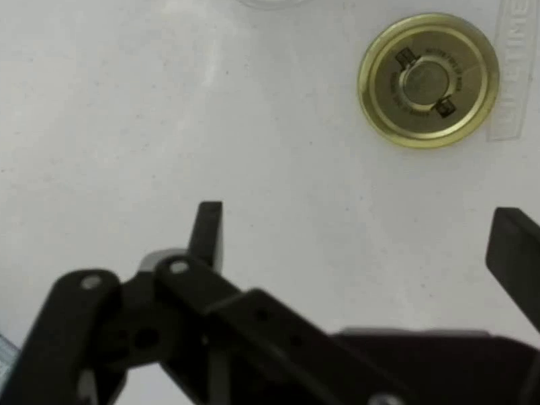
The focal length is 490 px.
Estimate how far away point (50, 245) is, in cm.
31.3
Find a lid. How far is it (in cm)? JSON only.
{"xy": [428, 71], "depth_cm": 24.2}
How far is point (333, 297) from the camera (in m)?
0.290
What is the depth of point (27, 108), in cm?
29.0
